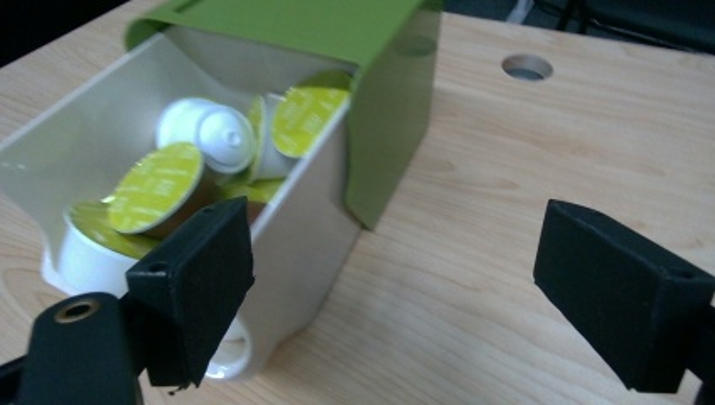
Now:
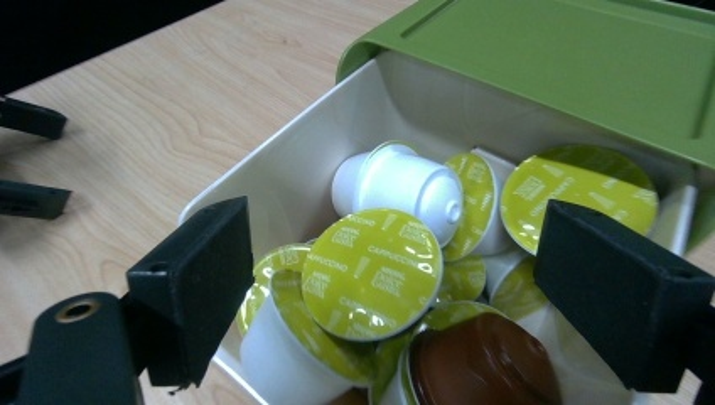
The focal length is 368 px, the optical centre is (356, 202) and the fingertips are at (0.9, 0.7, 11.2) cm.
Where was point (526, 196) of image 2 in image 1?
[286, 117]
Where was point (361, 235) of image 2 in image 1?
[154, 164]
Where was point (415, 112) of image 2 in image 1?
[224, 74]
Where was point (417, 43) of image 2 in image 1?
[191, 15]
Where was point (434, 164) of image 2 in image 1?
[218, 106]
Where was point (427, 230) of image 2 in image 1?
[196, 149]
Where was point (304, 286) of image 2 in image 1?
[110, 208]
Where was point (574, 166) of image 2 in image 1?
[315, 87]
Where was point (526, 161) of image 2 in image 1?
[289, 92]
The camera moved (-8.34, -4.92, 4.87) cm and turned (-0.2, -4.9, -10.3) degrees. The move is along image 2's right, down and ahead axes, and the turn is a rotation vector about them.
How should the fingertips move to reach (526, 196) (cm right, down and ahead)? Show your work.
Match in image 1: (286, 117)
Lens distortion: small
Corrected for the turn = (286, 117) rotated by (0.2, 4.9, 10.3) degrees = (334, 108)
Disparity in x = 334 - 526 = -192 px
Pixels from centre = 334 - 356 = -22 px
Depth = (focal length * move right - pixels from centre * move ahead) / disparity = (368 * (-8.34) - (-22) * 4.87) / (-192) = (-3069.12 - (-107.14)) / (-192) = -2961.98 / (-192) = 15.4 cm
Right of the camera = (x - centre x) * depth / focal length = (526 - 356) * 15.4 / 368 = 7.1 cm
Down from the camera = (y - centre y) * depth / focal length = (196 - 202) * 15.4 / 368 = -0.3 cm
Offset = (right, down, depth) - fingertips = (7.1, -0.3, 15.4) - (0.9, 0.7, 11.2) = (6.2, -1.0, 4.2) cm
Would closing now pinch that exact spot? no
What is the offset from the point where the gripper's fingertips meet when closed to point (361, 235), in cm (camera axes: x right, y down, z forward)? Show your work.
Match in image 1: (154, 164)
Lens distortion: small
Corrected for the turn = (154, 164) rotated by (0.2, 4.9, 10.3) degrees = (203, 133)
Disparity in x = 203 - 361 = -158 px
Pixels from centre = 203 - 356 = -153 px
Depth = (focal length * move right - pixels from centre * move ahead) / disparity = (368 * (-8.34) - (-153) * 4.87) / (-158) = (-3069.12 - (-745.11)) / (-158) = -2324.01 / (-158) = 14.7 cm
Right of the camera = (x - centre x) * depth / focal length = (361 - 356) * 14.7 / 368 = 0.2 cm
Down from the camera = (y - centre y) * depth / focal length = (235 - 202) * 14.7 / 368 = 1.3 cm
Offset = (right, down, depth) - fingertips = (0.2, 1.3, 14.7) - (0.9, 0.7, 11.2) = (-0.7, 0.6, 3.5) cm
Would closing now pinch that exact spot? no
